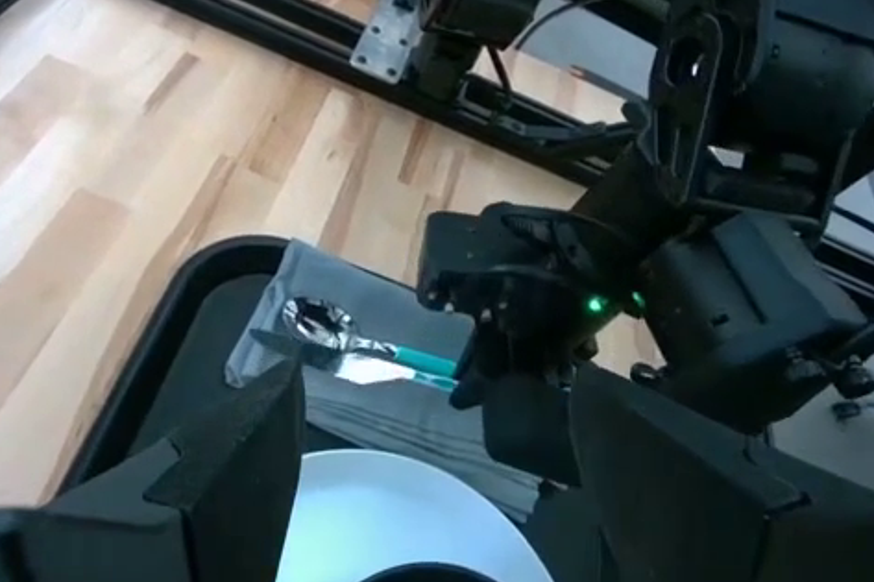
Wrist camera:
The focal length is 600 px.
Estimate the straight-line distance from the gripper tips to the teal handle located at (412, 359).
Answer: approximately 32.6 centimeters
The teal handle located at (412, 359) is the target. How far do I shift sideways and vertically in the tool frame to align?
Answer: right by 1.0 centimeters and down by 14.5 centimeters
